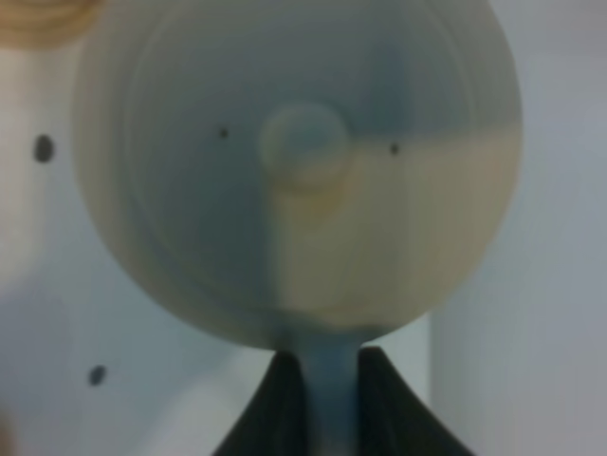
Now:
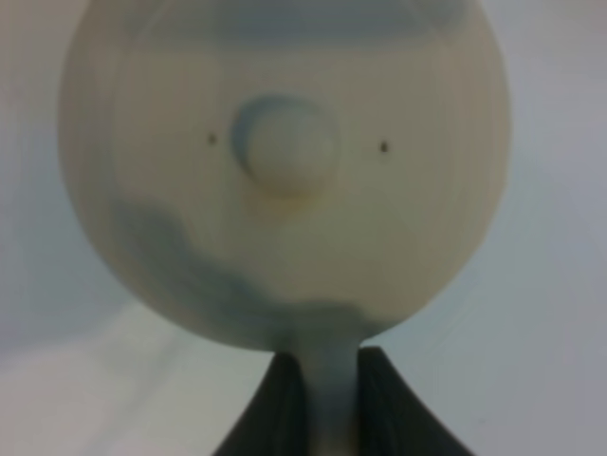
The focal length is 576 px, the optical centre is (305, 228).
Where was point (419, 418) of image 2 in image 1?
on the gripper
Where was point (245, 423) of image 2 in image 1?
on the gripper
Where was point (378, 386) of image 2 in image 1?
on the gripper
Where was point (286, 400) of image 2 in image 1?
on the gripper
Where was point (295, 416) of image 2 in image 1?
on the gripper
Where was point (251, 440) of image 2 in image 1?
on the gripper
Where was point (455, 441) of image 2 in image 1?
on the gripper
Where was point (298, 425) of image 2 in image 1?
on the gripper
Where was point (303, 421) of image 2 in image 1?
on the gripper
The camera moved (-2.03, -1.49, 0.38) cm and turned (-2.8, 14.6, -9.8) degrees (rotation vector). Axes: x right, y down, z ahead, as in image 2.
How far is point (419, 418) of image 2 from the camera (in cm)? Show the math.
Same point in image 1: it moves with the camera, so can't triangulate
Estimated depth ~ 8.7 cm
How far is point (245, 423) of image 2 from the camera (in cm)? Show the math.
Same point in image 1: it moves with the camera, so can't triangulate
Estimated depth ~ 8.9 cm
